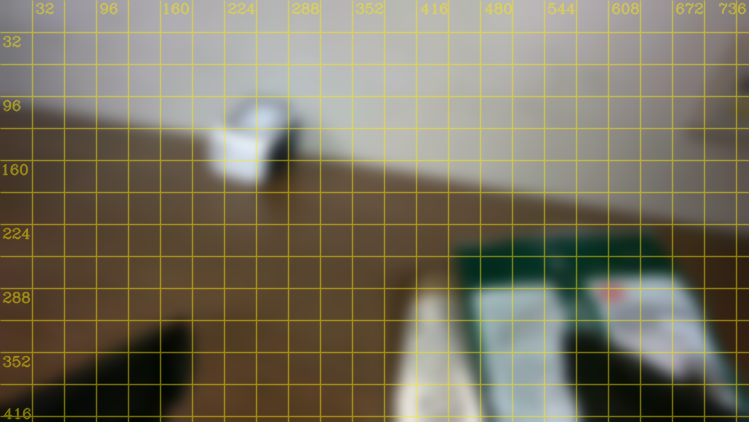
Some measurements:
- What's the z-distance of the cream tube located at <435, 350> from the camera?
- 25.8 cm.
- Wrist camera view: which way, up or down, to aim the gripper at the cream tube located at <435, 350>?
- Down.
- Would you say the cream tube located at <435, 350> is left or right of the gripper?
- Right.
